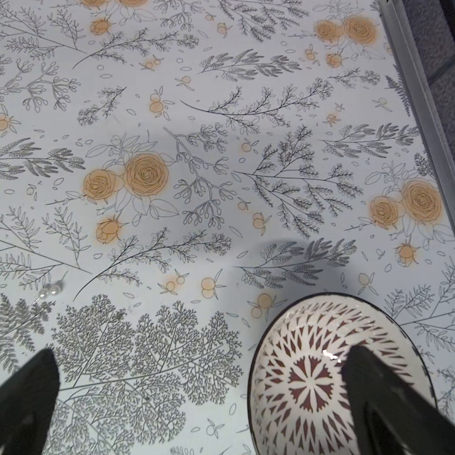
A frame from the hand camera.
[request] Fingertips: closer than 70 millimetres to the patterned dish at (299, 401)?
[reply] no
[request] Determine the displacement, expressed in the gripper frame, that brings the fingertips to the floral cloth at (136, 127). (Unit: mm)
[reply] left 61, then up 10, then forward 217
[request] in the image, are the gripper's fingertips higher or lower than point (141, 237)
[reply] lower
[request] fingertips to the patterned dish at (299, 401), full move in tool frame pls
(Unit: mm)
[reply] right 72, then down 140, then forward 74
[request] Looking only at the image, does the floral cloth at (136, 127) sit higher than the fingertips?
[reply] yes
